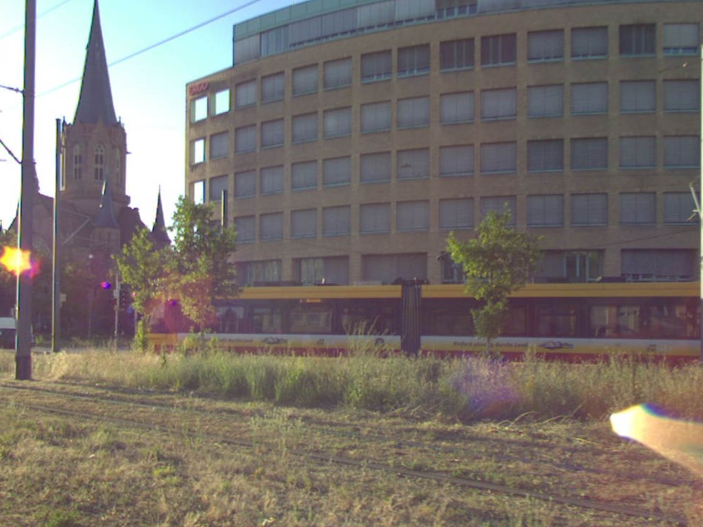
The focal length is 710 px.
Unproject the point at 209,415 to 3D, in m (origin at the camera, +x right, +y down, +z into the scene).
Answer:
(-2.21, 2.32, 10.87)

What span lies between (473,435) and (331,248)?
43270 millimetres

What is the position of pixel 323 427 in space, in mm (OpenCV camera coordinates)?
(-393, 2228, 9918)

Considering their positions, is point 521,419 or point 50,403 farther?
point 50,403

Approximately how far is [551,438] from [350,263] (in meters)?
42.5

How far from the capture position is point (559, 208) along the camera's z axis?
49.1 metres

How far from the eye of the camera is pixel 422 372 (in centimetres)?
1303

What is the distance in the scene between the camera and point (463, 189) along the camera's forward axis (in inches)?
1964

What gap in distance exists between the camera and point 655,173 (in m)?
49.2

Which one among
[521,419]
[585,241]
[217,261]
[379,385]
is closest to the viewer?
[521,419]

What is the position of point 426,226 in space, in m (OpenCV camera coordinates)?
(4.96, -2.46, 50.38)

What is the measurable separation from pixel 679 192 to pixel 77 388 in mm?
43914

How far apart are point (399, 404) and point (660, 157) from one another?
141 feet

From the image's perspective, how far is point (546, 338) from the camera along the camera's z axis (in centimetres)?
2892

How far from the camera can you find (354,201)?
51.8 m

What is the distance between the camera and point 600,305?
28716 mm

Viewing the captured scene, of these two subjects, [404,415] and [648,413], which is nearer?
[648,413]

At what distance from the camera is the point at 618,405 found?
398 inches

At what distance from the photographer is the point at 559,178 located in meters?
49.2

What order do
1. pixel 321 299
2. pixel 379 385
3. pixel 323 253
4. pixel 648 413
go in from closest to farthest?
pixel 648 413, pixel 379 385, pixel 321 299, pixel 323 253

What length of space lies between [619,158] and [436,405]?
139 feet

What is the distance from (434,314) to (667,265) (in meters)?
25.5
